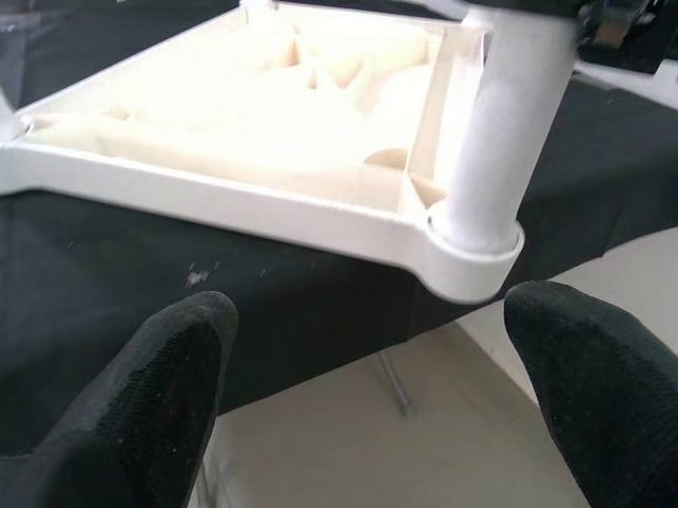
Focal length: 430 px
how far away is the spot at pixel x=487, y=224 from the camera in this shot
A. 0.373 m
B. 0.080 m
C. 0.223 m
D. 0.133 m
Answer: C. 0.223 m
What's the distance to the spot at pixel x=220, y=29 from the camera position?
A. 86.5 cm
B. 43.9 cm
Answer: B. 43.9 cm
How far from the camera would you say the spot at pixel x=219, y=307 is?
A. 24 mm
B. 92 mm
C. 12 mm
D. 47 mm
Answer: B. 92 mm
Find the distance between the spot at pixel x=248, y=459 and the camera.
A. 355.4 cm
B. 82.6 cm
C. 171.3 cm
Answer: B. 82.6 cm
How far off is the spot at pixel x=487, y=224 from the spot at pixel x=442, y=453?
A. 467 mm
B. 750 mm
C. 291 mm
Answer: B. 750 mm
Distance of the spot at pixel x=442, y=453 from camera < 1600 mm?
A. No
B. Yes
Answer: B. Yes
